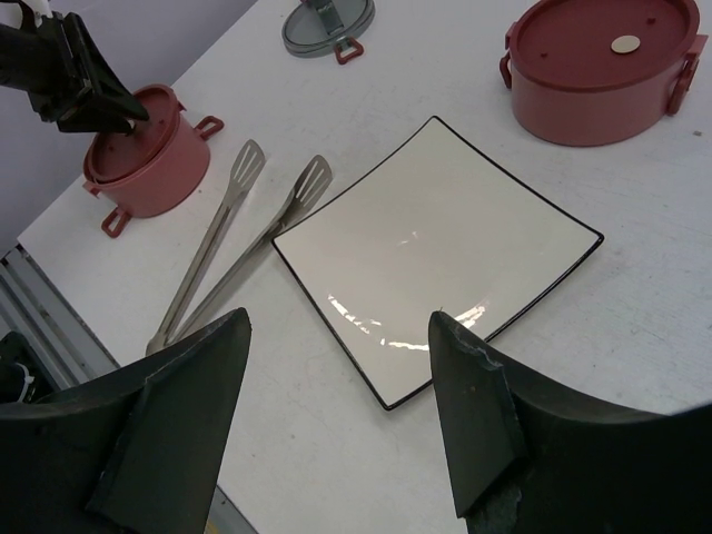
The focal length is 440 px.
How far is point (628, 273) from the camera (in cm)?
33.6
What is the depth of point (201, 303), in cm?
46.1
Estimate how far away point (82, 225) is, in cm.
60.9
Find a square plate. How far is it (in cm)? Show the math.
Pixel: (438, 230)
Endpoints: (331, 329), (521, 182)
Size in the image = √((521 - 331)² + (329 - 182)²) = 240 px
True size ≈ 21.3 cm
Depth = focal length × true size / size in the image = 440 × 21.3 / 240 = 39.0 cm
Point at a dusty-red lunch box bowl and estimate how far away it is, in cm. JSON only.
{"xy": [147, 169], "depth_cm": 50.4}
